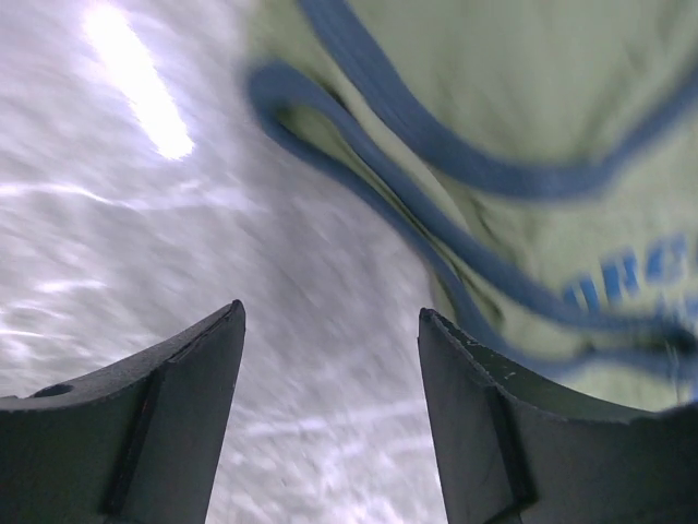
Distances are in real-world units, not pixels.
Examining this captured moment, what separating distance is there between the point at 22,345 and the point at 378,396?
18.0 cm

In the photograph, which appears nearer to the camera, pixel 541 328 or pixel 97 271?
pixel 97 271

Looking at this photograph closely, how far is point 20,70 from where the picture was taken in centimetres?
15.4

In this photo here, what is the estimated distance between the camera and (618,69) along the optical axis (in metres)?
0.186

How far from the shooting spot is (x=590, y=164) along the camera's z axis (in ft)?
0.662

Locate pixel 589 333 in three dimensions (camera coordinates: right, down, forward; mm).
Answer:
(140, 40, 245)

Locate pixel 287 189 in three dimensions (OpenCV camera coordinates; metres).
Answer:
(-0.026, -0.033, 0.187)

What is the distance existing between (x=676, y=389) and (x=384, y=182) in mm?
249

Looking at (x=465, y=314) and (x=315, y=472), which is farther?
(x=315, y=472)

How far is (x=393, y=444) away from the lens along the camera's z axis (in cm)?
25.9

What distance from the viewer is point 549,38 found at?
17.7 centimetres

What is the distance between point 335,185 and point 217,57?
0.223 feet

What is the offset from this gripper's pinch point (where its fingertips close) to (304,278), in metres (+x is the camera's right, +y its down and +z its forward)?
(-0.015, -0.011, 0.056)

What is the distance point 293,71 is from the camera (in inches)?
6.60

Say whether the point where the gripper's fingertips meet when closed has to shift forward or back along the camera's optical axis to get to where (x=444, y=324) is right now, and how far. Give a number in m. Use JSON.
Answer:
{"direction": "back", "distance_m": 0.026}

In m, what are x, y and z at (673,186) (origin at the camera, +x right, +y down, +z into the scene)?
(0.165, -0.040, 0.214)

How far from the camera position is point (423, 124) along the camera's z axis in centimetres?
18.2

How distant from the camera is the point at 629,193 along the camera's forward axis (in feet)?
0.696

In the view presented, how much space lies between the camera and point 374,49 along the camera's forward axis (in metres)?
0.168

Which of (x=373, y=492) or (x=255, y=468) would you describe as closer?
(x=255, y=468)

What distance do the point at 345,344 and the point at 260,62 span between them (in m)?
0.138

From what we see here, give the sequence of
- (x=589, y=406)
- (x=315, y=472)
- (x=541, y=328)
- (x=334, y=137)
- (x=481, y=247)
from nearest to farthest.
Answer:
1. (x=589, y=406)
2. (x=334, y=137)
3. (x=481, y=247)
4. (x=541, y=328)
5. (x=315, y=472)

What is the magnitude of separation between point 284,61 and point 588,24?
0.419 feet

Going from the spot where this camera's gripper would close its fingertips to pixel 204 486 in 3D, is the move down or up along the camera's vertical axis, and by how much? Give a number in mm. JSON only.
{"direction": "down", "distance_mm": 40}

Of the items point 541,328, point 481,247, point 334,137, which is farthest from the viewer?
point 541,328

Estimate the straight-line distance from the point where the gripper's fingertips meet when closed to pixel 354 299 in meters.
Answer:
0.065

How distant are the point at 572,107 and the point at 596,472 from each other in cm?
18.5
